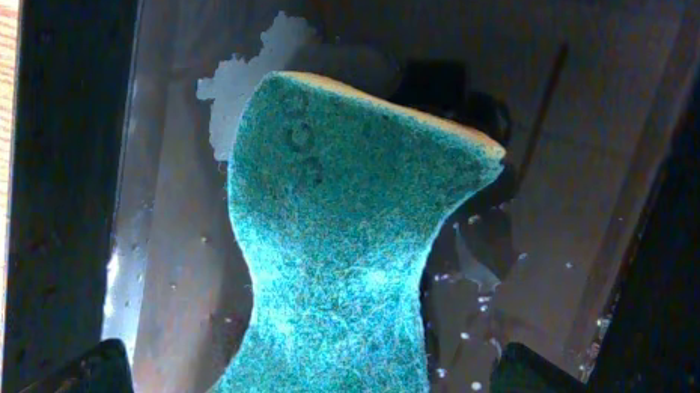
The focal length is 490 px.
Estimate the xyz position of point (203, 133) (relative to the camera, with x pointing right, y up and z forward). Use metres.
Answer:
(-0.050, 0.022, 0.163)

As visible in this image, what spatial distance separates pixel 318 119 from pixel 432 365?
0.315 feet

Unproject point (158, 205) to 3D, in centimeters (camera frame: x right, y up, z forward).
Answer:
(-6.9, -0.3, 17.0)

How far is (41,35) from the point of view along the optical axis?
0.124 metres

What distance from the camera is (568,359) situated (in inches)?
6.41

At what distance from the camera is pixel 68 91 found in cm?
13.8

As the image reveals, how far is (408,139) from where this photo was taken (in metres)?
0.123

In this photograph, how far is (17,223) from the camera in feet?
0.431

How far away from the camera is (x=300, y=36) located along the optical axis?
15.3cm

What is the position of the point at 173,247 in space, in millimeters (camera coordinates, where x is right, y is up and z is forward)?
(-64, -19, 173)

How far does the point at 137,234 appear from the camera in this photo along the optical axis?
174 mm

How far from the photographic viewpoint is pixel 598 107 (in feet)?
0.482

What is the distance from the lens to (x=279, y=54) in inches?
6.10

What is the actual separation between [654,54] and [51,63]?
0.552 ft

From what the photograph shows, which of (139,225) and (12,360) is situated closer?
(12,360)

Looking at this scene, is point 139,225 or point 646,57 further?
point 139,225

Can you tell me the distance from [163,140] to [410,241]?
93 mm

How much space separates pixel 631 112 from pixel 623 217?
3.1 cm

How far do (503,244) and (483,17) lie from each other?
0.227 ft

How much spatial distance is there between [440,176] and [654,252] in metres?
0.074
